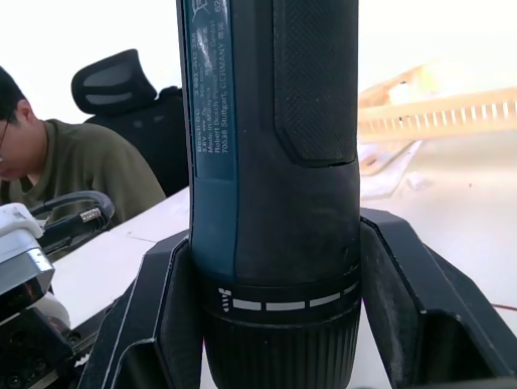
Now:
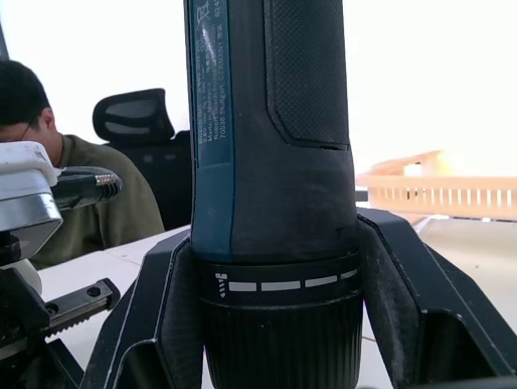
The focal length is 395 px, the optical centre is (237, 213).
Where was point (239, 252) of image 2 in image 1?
moved
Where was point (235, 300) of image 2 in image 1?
moved
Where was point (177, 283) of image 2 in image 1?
on the gripper
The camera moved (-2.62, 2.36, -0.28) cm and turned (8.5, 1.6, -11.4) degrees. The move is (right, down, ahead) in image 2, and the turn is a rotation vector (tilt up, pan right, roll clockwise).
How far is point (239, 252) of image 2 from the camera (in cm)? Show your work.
Match in image 1: it moved, so can't triangulate
Depth ≈ 7.8 cm
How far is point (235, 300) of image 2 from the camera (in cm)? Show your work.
Match in image 1: it moved, so can't triangulate
Depth ≈ 8.0 cm
